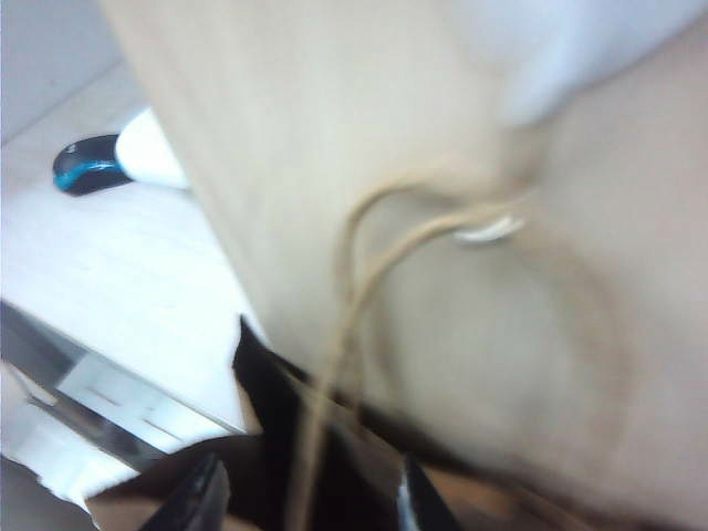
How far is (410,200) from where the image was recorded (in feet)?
0.335

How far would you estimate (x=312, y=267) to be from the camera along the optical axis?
0.142 m

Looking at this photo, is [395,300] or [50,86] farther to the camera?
[50,86]

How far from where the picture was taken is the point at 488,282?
0.108 m

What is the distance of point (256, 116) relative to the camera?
0.107m

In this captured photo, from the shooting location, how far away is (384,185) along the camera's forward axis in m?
0.102

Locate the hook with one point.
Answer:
[489,231]

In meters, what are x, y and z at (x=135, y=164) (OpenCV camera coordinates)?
(-0.186, -0.083, 0.419)

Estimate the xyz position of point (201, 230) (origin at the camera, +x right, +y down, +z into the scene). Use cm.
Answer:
(-13.4, -2.8, 42.6)

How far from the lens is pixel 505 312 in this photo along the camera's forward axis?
112mm

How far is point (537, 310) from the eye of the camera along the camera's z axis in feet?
0.349

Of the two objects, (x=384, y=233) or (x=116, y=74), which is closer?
(x=384, y=233)

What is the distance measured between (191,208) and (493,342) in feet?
1.236

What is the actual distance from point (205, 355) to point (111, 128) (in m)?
0.330

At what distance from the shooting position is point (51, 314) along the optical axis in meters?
0.391

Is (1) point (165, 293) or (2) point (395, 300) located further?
(1) point (165, 293)

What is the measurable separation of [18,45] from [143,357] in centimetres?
43.5
